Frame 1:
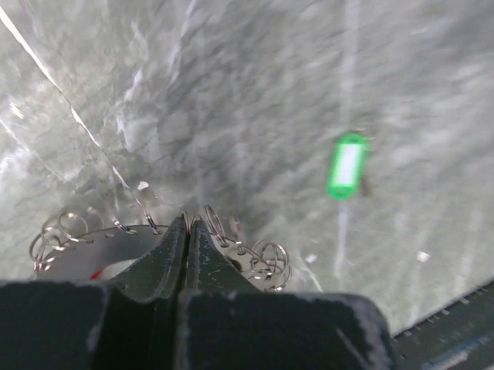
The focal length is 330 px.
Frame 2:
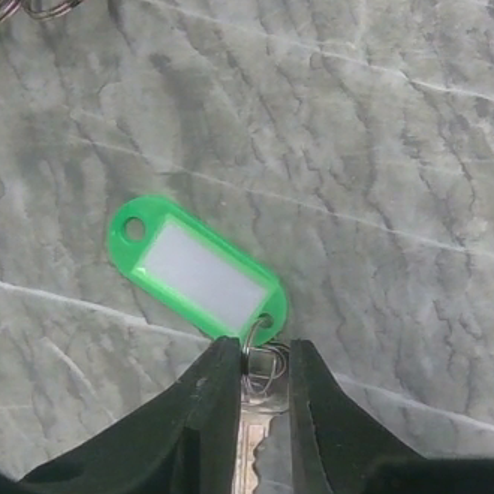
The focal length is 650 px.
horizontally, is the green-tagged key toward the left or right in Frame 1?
Right
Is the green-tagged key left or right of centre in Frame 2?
Left
